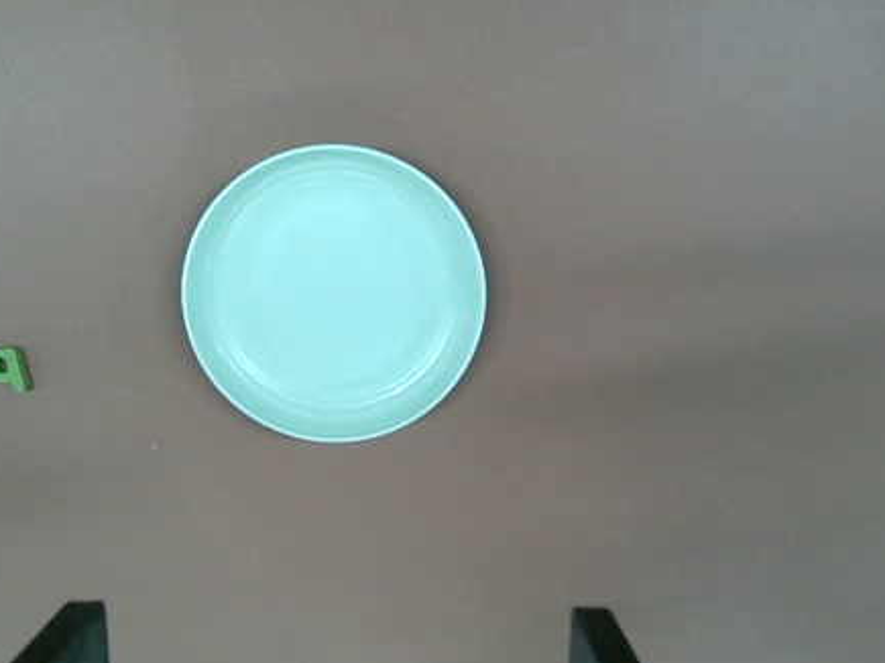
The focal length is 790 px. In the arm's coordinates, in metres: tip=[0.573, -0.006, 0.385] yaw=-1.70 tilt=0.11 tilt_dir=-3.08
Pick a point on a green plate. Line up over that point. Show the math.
Green plate: pixel (334, 293)
Spot straight below the gripper: (364, 304)
Offset right in the image ≈ -0.020 m
Offset up in the image ≈ 0.007 m
Image right, in the arm's axes = (cos(yaw), sin(yaw)) = (cos(-1.70), sin(-1.70)) = (-0.129, -0.992)
Image up, in the arm's axes = (-sin(yaw), cos(yaw)) = (0.992, -0.129)
Move = offset right × image right + offset up × image up = -0.020 × (-0.129, -0.992) + 0.007 × (0.992, -0.129) = (0.010, 0.019) m
New position = tip + move = (0.573, -0.006) + (0.010, 0.019) = (0.583, 0.013) m
Distance to move = √(0.010² + 0.019²) = 0.021 m
Already lined up (within 0.02 m)? 0.021 ≥ 0.02, so no
